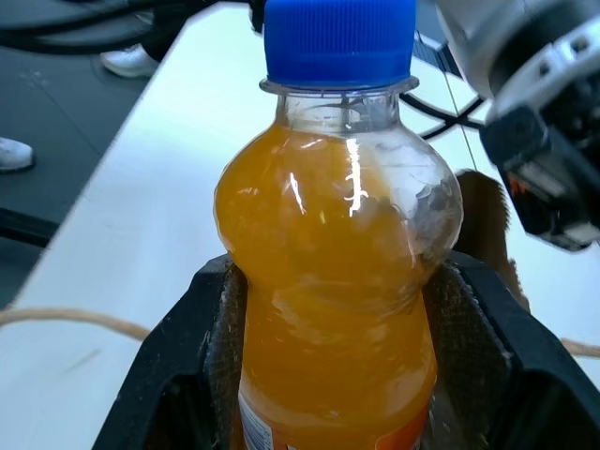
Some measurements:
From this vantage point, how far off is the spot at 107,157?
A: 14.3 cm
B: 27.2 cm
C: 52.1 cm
B

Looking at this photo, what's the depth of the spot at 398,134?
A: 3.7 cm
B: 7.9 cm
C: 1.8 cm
B

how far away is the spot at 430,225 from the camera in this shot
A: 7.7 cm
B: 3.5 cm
A

